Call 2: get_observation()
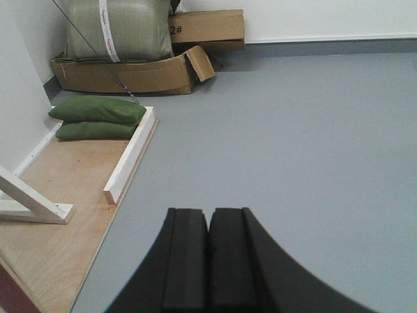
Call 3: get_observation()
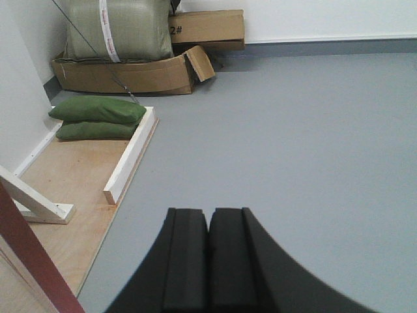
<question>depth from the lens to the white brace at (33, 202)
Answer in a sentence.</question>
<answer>Relative to the camera, the white brace at (33, 202) sits at a depth of 1.24m.</answer>
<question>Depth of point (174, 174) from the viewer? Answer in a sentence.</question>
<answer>The estimated depth of point (174, 174) from the camera is 1.50m.</answer>
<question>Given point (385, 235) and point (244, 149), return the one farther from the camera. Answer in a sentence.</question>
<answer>Comparing point (244, 149) and point (385, 235), the more distant object is point (244, 149).</answer>
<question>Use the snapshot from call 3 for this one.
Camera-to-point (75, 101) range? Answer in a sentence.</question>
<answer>From where the picture was taken, point (75, 101) is about 1.71m away.</answer>
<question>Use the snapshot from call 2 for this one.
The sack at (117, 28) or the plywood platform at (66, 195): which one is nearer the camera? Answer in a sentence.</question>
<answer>The nearer to the camera, of the sack at (117, 28) and the plywood platform at (66, 195), is the plywood platform.</answer>
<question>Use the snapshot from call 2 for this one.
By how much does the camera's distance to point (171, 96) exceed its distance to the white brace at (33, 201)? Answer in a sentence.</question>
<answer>The range offset of point (171, 96) beyond the white brace at (33, 201) is 0.88m.</answer>
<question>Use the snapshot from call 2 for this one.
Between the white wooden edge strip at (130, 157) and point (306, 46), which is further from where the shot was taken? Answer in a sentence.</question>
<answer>Checking point (306, 46) against the white wooden edge strip at (130, 157), the farther from the camera turns out to be point (306, 46).</answer>
